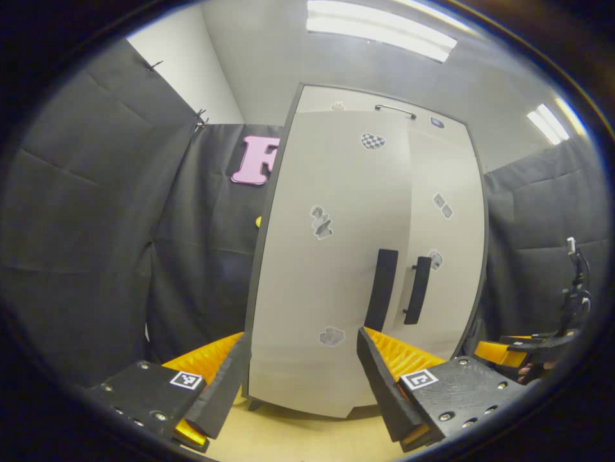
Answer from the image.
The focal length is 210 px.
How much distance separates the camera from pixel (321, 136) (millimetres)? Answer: Estimated at 396mm.
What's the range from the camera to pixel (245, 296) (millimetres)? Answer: The depth is 826mm.
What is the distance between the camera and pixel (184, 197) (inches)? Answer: Roughly 35.6in from the viewpoint.
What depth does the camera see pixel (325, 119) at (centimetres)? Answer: Approximately 40.0cm.
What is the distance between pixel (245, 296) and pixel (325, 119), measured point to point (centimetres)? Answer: Estimated: 81.1cm.
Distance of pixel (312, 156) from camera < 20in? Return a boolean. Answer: true
